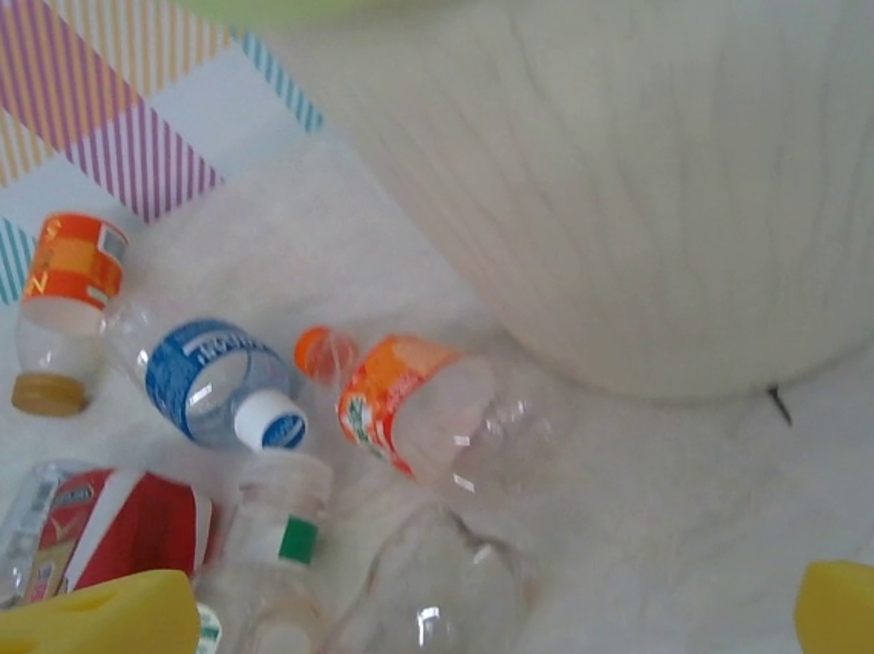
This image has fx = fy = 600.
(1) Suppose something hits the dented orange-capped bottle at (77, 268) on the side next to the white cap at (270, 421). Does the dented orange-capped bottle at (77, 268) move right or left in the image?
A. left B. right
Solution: A. left
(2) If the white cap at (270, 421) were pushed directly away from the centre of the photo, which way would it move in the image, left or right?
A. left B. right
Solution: A. left
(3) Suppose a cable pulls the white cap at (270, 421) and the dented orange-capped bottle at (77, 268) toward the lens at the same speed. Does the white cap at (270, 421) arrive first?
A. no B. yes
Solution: B. yes
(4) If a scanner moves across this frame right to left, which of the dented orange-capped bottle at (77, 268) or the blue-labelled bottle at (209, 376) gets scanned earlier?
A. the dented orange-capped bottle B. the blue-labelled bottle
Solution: B. the blue-labelled bottle
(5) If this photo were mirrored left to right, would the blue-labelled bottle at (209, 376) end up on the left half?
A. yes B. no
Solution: B. no
